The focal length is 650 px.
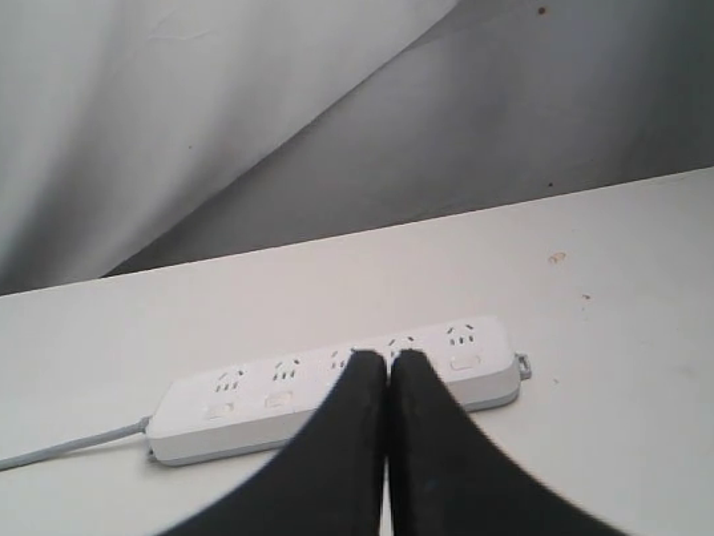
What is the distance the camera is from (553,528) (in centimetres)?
6.2

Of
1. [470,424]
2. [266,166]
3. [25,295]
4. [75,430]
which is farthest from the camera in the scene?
[266,166]

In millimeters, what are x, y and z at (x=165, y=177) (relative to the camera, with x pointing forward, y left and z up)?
(924, 267, 127)

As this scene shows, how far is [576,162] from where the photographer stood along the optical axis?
87.3 centimetres

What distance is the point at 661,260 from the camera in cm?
49.7

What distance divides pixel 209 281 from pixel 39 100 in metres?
0.394

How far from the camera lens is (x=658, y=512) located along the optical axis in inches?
12.23

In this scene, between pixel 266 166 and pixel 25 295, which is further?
pixel 266 166

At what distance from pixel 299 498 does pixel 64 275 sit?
1051 millimetres

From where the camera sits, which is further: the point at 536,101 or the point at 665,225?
the point at 536,101

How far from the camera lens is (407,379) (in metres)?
0.103

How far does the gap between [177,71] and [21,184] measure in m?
0.286

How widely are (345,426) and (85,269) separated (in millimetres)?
1015

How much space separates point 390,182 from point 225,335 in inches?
16.30

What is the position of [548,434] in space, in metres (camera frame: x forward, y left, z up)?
(0.373, -0.109, -0.094)

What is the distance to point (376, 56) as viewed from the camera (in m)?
0.820

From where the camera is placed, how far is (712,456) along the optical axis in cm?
33.1

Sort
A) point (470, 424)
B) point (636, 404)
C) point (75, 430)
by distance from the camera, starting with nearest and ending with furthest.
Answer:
point (470, 424) → point (636, 404) → point (75, 430)

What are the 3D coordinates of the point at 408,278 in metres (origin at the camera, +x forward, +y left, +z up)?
(0.577, -0.046, -0.009)

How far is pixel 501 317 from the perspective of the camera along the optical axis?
0.487 metres

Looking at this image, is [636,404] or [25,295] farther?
[25,295]

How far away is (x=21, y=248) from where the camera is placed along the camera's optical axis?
3.215 ft

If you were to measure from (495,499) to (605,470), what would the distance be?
30.5cm
